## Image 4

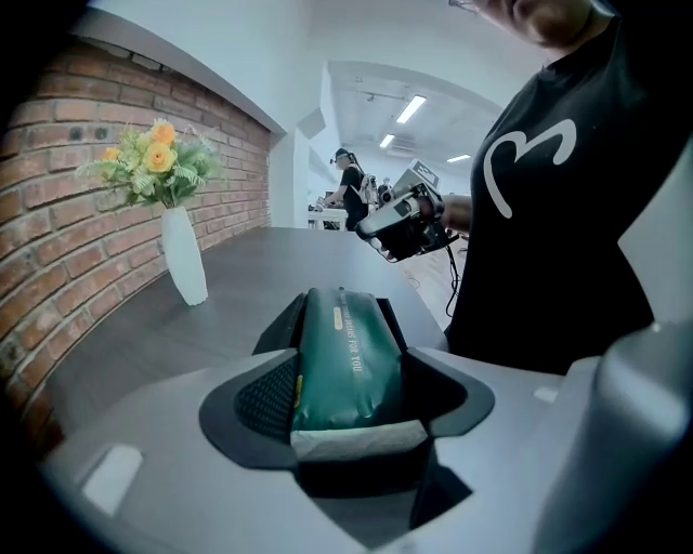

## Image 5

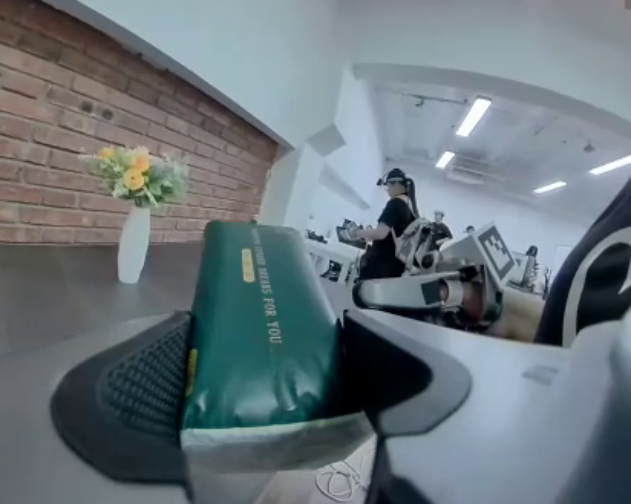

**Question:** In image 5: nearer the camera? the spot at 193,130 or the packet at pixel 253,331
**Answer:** The packet at pixel 253,331

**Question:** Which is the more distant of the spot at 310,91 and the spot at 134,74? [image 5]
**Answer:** The spot at 310,91

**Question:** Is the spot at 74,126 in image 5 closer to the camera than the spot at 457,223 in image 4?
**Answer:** Nope

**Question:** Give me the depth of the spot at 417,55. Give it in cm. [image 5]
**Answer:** 113.5 centimetres

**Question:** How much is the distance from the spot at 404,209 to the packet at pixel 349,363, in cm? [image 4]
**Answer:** 21.8 centimetres

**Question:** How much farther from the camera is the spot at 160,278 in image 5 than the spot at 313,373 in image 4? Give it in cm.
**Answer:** 50.6 centimetres

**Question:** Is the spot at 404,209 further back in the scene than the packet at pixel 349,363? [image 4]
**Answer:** Yep

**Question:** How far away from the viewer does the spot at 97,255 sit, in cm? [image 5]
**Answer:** 51.6 centimetres

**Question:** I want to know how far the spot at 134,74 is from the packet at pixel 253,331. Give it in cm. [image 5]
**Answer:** 85.7 centimetres

